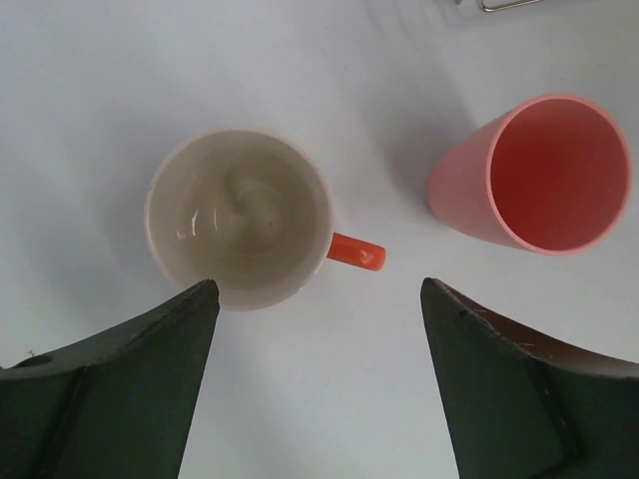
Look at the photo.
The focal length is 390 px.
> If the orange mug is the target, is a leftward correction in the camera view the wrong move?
No.
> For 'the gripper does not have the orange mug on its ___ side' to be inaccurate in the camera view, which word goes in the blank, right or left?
Left.
